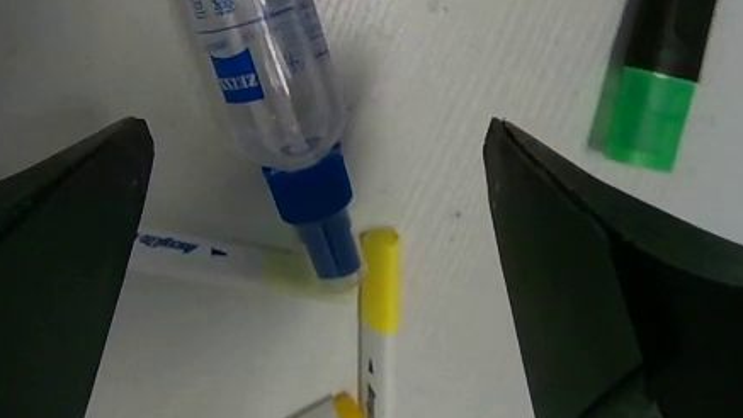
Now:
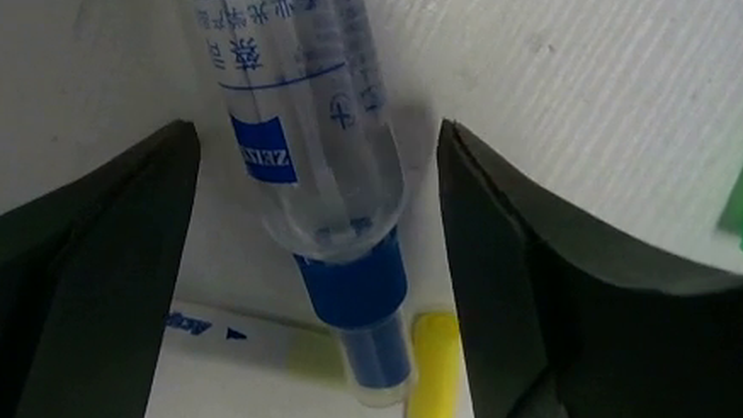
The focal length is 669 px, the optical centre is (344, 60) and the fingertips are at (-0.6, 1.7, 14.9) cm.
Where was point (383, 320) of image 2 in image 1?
[332, 216]
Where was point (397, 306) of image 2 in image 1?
[343, 206]
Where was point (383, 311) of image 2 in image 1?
[332, 209]
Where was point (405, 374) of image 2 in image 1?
[355, 267]
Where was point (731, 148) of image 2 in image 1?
[589, 81]
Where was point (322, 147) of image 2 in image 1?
[282, 74]
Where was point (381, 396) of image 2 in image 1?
[335, 285]
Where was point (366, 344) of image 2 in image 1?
[319, 237]
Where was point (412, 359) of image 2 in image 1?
[361, 256]
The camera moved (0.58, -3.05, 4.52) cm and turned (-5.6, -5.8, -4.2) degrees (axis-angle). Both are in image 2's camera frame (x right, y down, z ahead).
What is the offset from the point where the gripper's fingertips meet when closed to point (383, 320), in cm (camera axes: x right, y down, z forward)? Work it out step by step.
In image 1: (332, 216)
Lens distortion: small
Corrected for the turn = (332, 216) rotated by (5.6, 5.8, 4.2) degrees = (391, 150)
Parallax in y = 150 - 320 = -170 px
Pixels from centre = 150 - 60 = 90 px
Depth = (focal length * move down - pixels from centre * move ahead) / parallax = (669 * (-3.05) - 90 * 4.52) / (-170) = (-2040.45 - 406.8) / (-170) = -2447.25 / (-170) = 14.4 cm
Right of the camera = (x - centre x) * depth / focal length = (383 - 344) * 14.4 / 669 = 0.8 cm
Down from the camera = (y - centre y) * depth / focal length = (320 - 60) * 14.4 / 669 = 5.6 cm
Offset = (right, down, depth) - fingertips = (0.8, 5.6, 14.4) - (-0.6, 1.7, 14.9) = (1.4, 3.9, -0.5) cm
Is that point where the fingertips would close? no
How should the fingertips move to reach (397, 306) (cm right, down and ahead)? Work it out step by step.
In image 1: (343, 206)
Lens distortion: small
Corrected for the turn = (343, 206) rotated by (5.6, 5.8, 4.2) degrees = (402, 141)
Parallax in y = 141 - 306 = -165 px
Pixels from centre = 141 - 60 = 81 px
Depth = (focal length * move down - pixels from centre * move ahead) / parallax = (669 * (-3.05) - 81 * 4.52) / (-165) = (-2040.45 - 366.12) / (-165) = -2406.57 / (-165) = 14.6 cm
Right of the camera = (x - centre x) * depth / focal length = (397 - 344) * 14.6 / 669 = 1.2 cm
Down from the camera = (y - centre y) * depth / focal length = (306 - 60) * 14.6 / 669 = 5.4 cm
Offset = (right, down, depth) - fingertips = (1.2, 5.4, 14.6) - (-0.6, 1.7, 14.9) = (1.8, 3.7, -0.3) cm
Is that point where the fingertips would close? no
